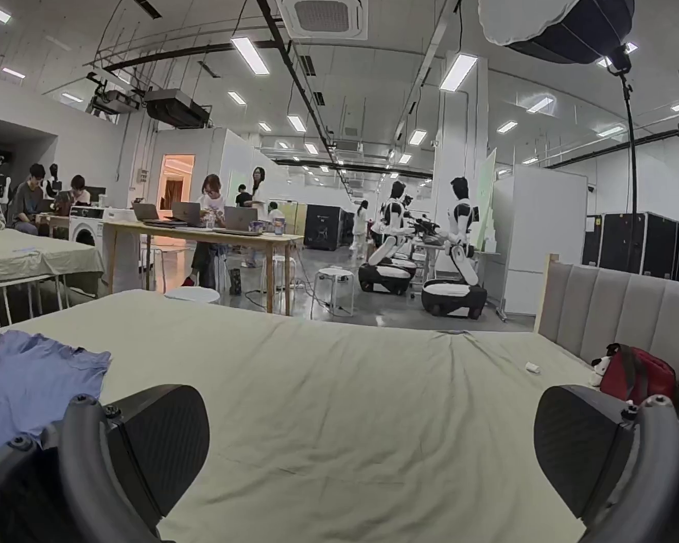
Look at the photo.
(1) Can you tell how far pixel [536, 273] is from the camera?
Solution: About 2785 millimeters
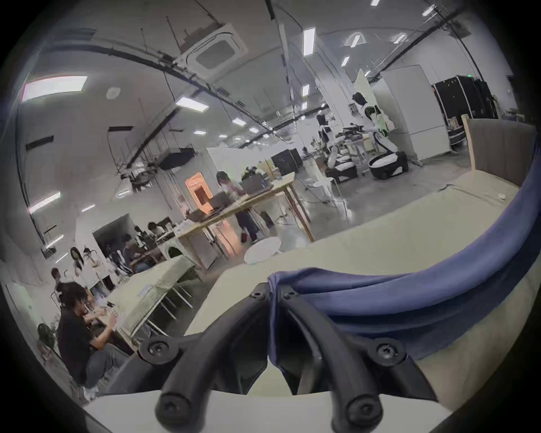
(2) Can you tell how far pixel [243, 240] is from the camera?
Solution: About 2374 millimeters
